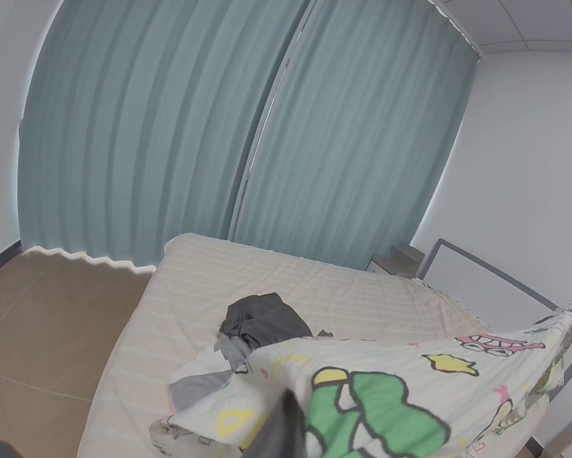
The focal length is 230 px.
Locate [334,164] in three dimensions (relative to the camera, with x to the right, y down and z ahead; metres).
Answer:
(0.347, -0.481, 1.616)

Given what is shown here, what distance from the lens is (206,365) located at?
0.422 metres

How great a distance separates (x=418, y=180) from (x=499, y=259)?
3.255ft

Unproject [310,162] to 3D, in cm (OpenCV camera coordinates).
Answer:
(16.6, -47.0, 156.7)

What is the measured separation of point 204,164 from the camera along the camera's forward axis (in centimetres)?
140.2

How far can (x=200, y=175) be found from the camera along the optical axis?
1.419 meters

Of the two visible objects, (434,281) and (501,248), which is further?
(434,281)

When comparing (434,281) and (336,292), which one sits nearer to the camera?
(336,292)

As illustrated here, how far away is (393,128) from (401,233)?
0.990m

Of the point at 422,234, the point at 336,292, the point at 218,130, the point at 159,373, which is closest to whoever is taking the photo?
the point at 159,373

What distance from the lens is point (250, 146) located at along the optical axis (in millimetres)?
1423

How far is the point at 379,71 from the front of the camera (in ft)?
4.746

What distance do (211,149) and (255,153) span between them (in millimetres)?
274

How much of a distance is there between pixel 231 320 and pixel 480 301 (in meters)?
1.716

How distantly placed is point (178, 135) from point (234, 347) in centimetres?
131.0

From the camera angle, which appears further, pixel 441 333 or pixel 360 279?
pixel 360 279

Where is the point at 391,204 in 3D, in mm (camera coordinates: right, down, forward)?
(934, -241, 1878)

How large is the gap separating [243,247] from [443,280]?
1.626 m

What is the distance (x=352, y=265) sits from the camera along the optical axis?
6.509 ft

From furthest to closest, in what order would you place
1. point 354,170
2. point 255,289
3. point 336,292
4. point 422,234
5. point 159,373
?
point 422,234 > point 354,170 > point 336,292 > point 255,289 > point 159,373

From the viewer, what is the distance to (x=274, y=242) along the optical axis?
1703mm

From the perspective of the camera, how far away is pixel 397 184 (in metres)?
1.818

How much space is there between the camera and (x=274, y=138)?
145.1cm
